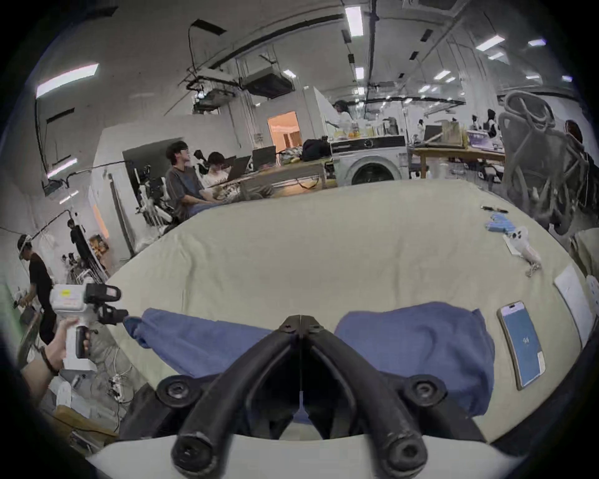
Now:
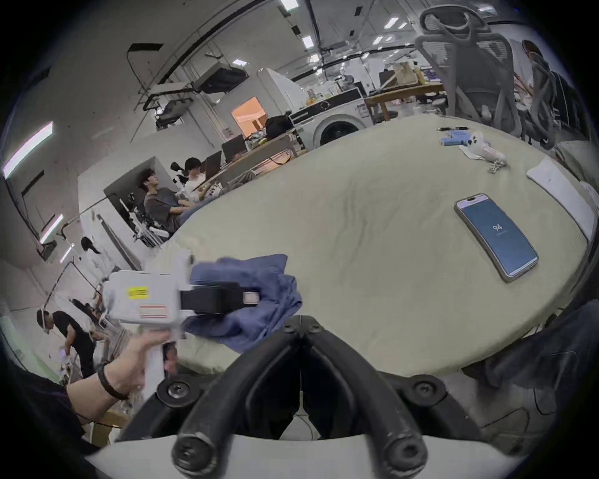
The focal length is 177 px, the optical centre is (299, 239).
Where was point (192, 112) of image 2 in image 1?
[231, 107]
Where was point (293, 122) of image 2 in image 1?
[332, 150]
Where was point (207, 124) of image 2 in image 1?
[241, 123]
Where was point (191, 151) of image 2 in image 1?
[218, 145]
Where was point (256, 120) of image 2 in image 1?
[288, 134]
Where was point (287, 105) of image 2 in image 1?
[322, 129]
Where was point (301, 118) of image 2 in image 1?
[341, 149]
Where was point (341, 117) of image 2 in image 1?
[380, 159]
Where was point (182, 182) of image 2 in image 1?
[201, 173]
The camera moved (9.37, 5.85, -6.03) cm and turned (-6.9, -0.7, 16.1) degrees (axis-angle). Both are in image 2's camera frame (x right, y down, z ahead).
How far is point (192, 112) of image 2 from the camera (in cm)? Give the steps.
Match in image 1: (231, 107)
Lens distortion: too large to triangulate
Depth ≈ 442.1 cm
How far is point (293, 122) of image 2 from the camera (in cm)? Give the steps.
Match in image 1: (332, 150)
Lens distortion: too large to triangulate
Depth ≈ 121.2 cm
